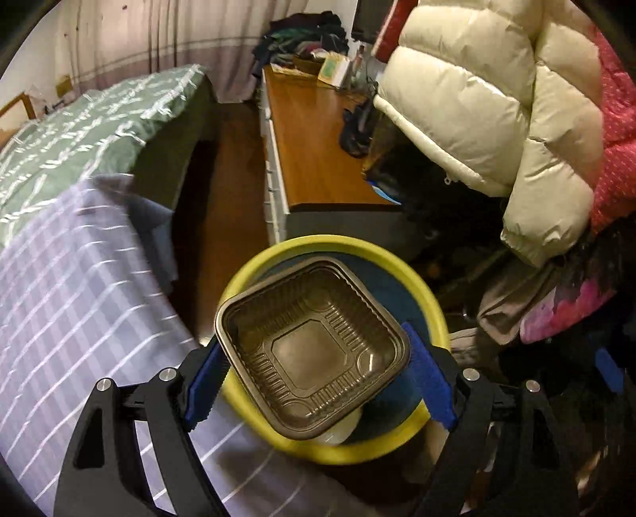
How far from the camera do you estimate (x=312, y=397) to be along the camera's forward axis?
105 millimetres

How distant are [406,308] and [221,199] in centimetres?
125.3

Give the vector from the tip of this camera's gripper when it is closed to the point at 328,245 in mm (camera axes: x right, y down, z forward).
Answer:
(15, -54, 145)

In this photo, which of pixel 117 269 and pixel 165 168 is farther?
pixel 165 168

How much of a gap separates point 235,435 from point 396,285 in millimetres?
229

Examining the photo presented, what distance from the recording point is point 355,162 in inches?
24.43

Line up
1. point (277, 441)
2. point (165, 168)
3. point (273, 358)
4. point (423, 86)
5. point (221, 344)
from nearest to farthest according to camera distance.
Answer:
point (221, 344) → point (273, 358) → point (277, 441) → point (423, 86) → point (165, 168)

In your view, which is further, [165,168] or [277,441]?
[165,168]

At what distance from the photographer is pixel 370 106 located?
0.537 metres

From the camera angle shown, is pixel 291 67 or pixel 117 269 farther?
pixel 291 67

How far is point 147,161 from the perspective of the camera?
0.633 metres

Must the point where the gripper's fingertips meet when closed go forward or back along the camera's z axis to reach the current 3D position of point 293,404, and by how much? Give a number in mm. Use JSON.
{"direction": "back", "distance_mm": 28}

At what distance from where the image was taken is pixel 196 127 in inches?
45.29

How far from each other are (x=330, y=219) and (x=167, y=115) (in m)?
0.823

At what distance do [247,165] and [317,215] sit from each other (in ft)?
3.926

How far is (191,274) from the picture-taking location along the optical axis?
98.7 centimetres

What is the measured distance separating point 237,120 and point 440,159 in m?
2.177

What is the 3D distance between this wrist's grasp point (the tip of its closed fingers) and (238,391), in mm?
97

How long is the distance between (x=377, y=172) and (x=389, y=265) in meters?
0.335

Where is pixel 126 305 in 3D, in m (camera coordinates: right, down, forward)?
(-0.142, 0.032, 0.141)

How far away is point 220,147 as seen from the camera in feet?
5.169

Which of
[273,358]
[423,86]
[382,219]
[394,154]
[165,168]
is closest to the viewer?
[273,358]

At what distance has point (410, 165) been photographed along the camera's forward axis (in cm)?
42.8

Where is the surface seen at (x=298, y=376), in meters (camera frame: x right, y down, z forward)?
(-0.008, 0.056, 0.112)

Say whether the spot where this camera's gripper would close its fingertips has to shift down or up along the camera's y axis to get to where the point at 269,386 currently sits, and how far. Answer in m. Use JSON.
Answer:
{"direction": "down", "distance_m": 0.025}

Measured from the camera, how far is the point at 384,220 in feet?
1.837

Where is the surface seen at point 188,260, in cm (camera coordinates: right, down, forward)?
(-58.5, -1.0, 102.2)
